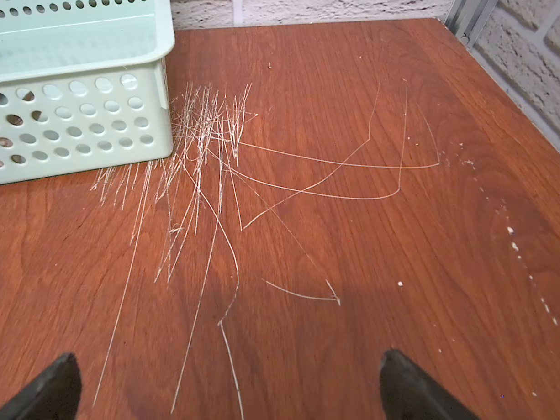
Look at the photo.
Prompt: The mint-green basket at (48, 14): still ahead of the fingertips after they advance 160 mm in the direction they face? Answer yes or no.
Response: Yes.

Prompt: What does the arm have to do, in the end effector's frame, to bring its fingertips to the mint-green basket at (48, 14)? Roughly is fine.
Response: 9 in to the left; 4 in up; 13 in forward.

